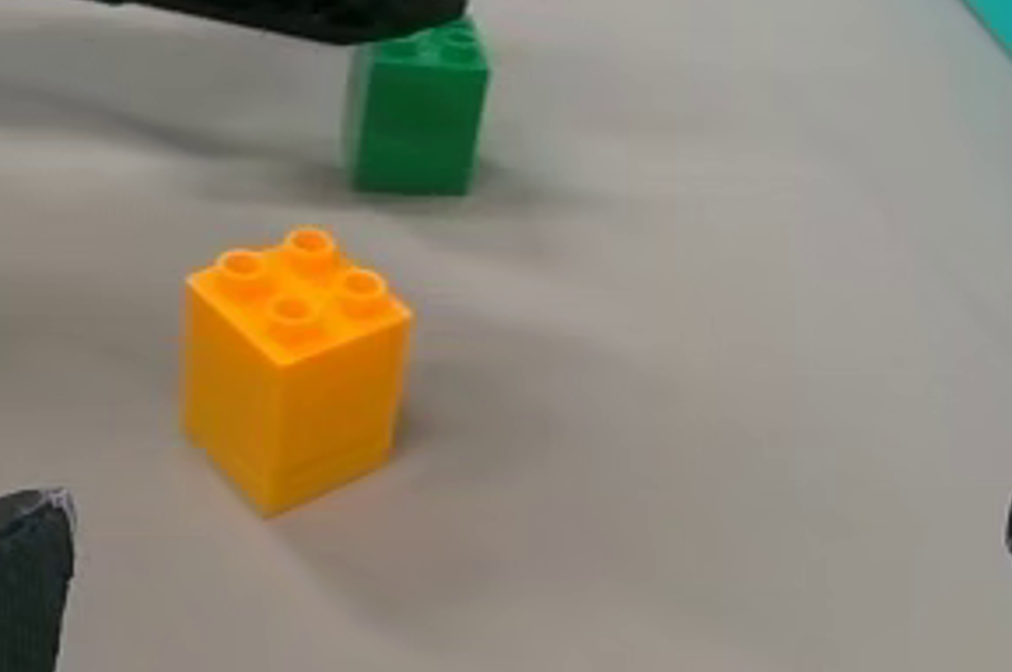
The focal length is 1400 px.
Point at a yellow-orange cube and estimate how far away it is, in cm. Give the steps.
Location: (295, 337)
Edges: (297, 229), (297, 502)
Size in pixels = 502 - 229 = 273 px
Physical size ≈ 5.0 cm
Depth = focal length × physical size / size in pixels = 1400 × 5.0 / 273 = 25.6 cm
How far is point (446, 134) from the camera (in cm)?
34.0
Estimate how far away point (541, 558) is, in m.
0.259
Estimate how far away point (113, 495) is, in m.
0.254
